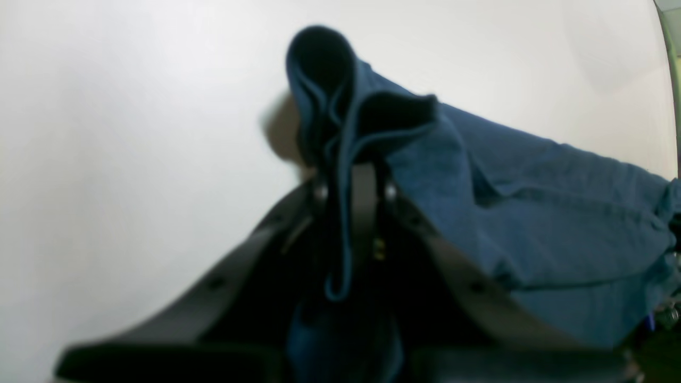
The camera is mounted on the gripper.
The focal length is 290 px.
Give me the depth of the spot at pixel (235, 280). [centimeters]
6.4 centimeters

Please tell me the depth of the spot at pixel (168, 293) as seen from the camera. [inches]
4.2 inches

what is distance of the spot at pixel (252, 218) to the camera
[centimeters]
12.0 centimeters

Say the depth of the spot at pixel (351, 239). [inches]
4.0 inches

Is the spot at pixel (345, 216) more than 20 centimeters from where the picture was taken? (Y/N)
N

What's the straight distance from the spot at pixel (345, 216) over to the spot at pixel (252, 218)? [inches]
1.7 inches

